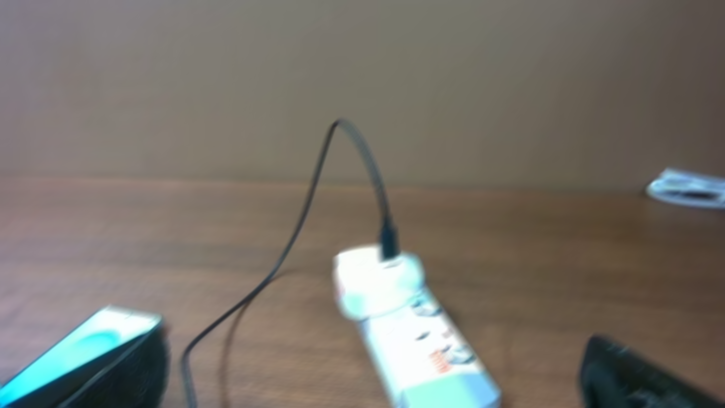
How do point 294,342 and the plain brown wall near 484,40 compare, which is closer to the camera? Point 294,342
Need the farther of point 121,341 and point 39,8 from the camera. Point 39,8
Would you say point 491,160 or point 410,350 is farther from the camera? Point 491,160
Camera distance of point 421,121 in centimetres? Roughly 59.9 centimeters
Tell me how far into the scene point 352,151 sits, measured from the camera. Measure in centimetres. Roughly 63.5 centimeters
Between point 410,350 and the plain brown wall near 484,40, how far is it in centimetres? Roughly 40.8 centimeters
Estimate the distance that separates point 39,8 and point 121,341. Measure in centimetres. Roughly 52.4 centimeters
